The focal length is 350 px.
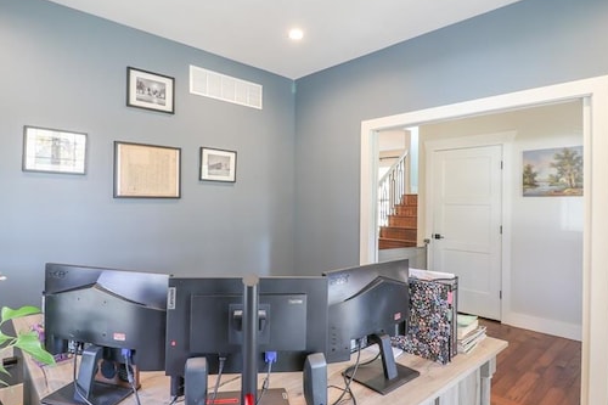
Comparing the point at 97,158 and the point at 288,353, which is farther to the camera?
the point at 97,158

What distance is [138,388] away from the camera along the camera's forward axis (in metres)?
1.22

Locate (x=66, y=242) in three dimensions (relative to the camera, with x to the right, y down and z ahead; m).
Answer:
(-1.67, 0.28, 2.36)

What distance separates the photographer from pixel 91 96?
2490mm

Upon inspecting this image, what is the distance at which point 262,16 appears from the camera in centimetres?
254

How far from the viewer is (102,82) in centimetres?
254

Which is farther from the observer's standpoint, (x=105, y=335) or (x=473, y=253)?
(x=473, y=253)

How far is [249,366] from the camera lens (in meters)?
1.04

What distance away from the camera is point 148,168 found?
9.07 feet

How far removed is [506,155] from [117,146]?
3971 mm

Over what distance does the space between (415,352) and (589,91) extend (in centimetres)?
187

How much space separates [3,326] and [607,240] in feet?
12.2

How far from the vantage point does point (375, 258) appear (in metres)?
3.34

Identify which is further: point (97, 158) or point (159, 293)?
point (97, 158)

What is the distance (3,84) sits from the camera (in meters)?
2.13

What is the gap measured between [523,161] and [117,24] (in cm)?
416

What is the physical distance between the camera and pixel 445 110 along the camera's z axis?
2760mm

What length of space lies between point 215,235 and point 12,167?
5.19 feet

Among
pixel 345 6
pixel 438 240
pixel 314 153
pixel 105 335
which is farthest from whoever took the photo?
pixel 438 240

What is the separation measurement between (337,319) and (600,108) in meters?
2.07

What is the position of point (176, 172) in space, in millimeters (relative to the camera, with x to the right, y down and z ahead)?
(-1090, -256, 2935)

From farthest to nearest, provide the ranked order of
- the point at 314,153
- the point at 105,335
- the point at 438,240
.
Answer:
the point at 438,240, the point at 314,153, the point at 105,335

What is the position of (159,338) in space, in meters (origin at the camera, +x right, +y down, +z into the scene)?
(-0.48, 0.45, 1.12)
